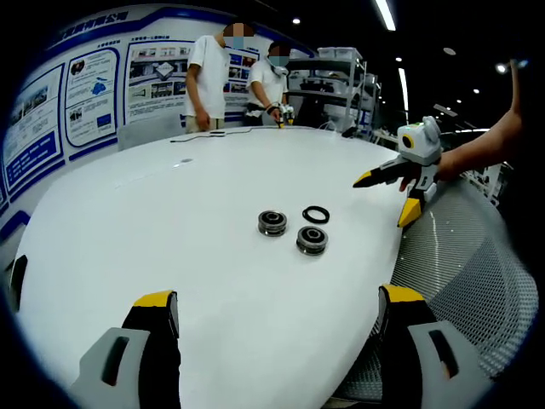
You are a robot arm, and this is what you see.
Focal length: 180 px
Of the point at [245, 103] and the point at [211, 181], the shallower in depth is the point at [211, 181].
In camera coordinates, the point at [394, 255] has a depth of 233 mm.
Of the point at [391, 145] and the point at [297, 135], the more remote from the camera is the point at [391, 145].
